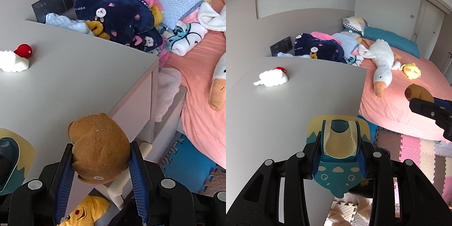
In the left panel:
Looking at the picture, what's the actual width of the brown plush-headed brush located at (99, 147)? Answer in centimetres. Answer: 3.4 centimetres wide.
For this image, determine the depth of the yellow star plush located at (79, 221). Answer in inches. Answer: Estimated at 28.6 inches.
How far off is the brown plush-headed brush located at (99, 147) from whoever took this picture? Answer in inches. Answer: It's 4.1 inches away.
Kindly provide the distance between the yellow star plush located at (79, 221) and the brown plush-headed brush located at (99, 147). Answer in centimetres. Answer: 81.3 centimetres or so.
